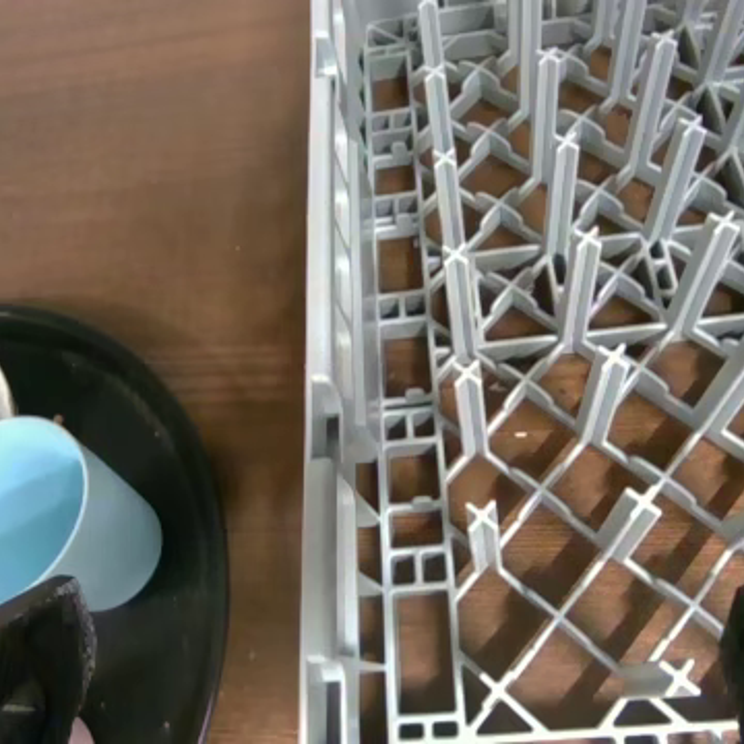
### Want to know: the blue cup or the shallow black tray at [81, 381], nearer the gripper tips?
The blue cup.

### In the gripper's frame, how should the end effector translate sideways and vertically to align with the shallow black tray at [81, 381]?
Left: 18.5 cm, then down: 9.3 cm.

